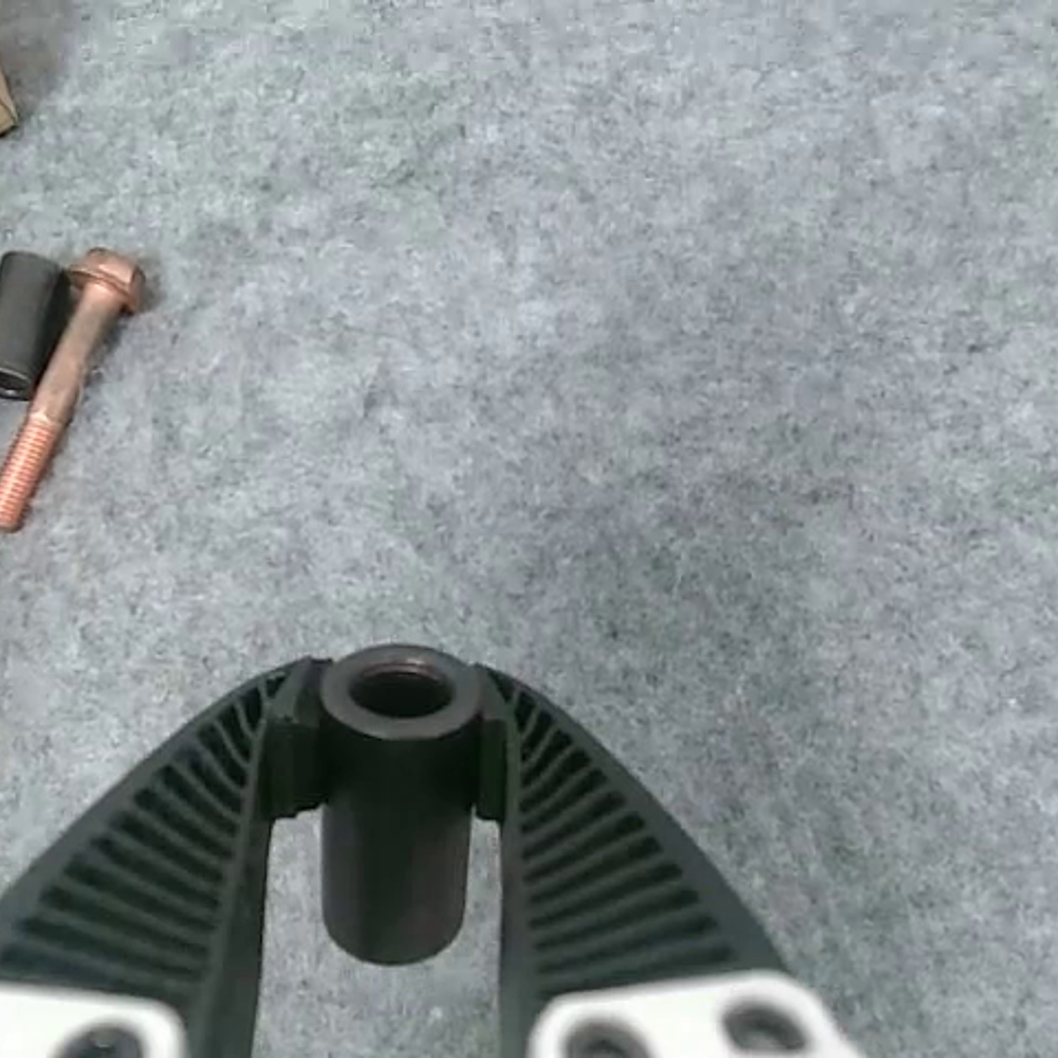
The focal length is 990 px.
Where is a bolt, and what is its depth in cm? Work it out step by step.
Position in the image: (109, 281)
Edge pixels: (17, 527), (116, 253)
Size in the image = sqrt((116 - 17)^2 + (527 - 253)^2) = 291 px
Physical size ≈ 7.4 cm
Depth = focal length * physical size / size in the image = 990 * 7.4 / 291 = 25.2 cm
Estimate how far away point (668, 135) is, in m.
0.270
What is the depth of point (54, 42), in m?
0.299
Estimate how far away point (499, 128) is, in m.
0.275
